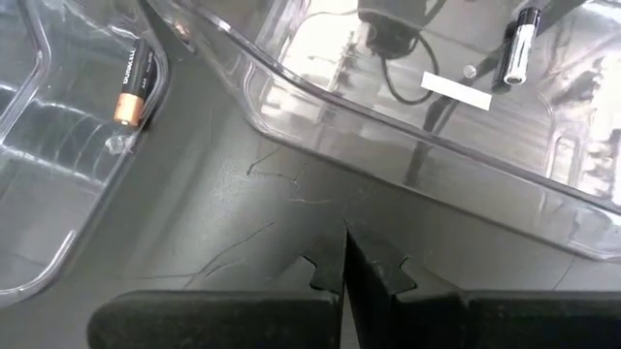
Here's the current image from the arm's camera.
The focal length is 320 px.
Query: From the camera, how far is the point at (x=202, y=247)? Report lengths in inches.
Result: 6.3 in
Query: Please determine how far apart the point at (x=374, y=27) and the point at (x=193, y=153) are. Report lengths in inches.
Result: 5.1 in
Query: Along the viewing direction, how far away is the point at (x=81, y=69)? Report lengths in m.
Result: 0.168 m
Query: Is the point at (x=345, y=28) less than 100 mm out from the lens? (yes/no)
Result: No
